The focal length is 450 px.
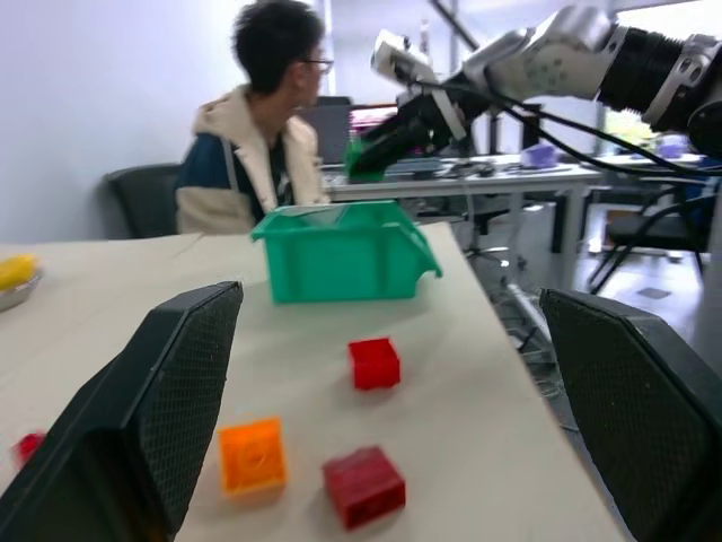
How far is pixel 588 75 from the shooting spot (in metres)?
0.335

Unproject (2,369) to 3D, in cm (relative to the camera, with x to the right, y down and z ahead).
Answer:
(-31.6, 8.6, 38.7)

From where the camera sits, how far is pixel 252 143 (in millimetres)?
1013

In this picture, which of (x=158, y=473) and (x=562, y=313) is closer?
(x=158, y=473)

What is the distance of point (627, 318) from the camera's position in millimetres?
74

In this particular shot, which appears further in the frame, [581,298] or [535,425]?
[535,425]

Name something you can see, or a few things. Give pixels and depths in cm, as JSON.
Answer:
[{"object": "hooded jacket", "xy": [257, 157], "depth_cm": 102.1}]

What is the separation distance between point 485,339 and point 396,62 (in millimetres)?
265

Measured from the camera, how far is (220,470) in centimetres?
25.7

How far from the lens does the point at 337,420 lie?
302mm

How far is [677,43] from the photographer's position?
12.08 inches

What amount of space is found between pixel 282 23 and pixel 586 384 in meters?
1.007

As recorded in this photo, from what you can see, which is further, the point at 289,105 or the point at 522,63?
the point at 289,105

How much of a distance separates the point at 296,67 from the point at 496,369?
82.1 cm

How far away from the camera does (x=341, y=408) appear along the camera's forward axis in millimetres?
314

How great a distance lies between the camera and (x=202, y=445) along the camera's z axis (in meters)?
0.078

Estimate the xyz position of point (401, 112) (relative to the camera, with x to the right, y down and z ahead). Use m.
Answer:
(0.039, -0.153, 0.425)
